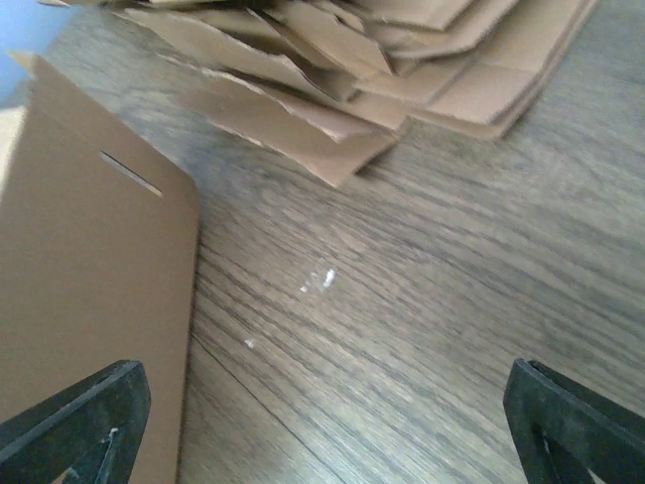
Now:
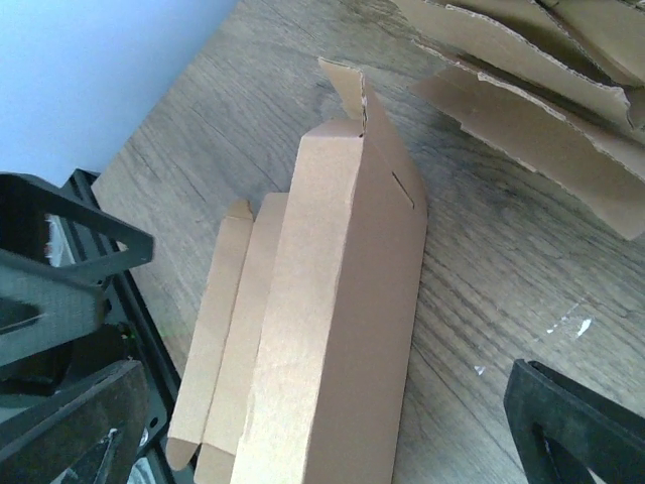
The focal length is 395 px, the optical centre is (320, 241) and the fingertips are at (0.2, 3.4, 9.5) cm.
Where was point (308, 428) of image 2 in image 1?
out of view
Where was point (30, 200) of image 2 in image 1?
out of view
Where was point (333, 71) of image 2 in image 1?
[18, 57]
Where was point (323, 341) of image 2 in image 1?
out of view
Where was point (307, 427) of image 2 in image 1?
out of view
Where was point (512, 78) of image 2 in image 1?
[238, 73]
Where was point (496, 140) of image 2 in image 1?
[235, 127]
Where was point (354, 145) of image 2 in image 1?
[18, 115]
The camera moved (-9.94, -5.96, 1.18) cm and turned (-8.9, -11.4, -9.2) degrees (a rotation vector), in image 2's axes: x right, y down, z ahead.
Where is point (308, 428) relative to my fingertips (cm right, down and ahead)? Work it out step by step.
In image 1: out of view, so can't triangulate
Depth by eye ≈ 14.3 cm
Right of the camera = (x − centre x) × depth ÷ focal length = (308 − 320) × 14.3 ÷ 395 = -0.4 cm
Down from the camera = (y − centre y) × depth ÷ focal length = (428 − 241) × 14.3 ÷ 395 = 6.8 cm
Offset = (right, down, depth) − fingertips = (-0.4, 6.8, 14.3) − (0.2, 3.4, 9.5) = (-0.6, 3.4, 4.8) cm
Between the fingers? no
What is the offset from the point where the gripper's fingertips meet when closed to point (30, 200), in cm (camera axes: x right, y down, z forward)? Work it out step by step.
In image 1: out of view, so can't triangulate
Depth by eye ≈ 20.0 cm
Right of the camera ≈ -14.9 cm
Down from the camera ≈ -2.1 cm
Offset = (right, down, depth) − fingertips = (-14.9, -2.1, 20.0) − (0.2, 3.4, 9.5) = (-15.1, -5.5, 10.5) cm
Between the fingers? no
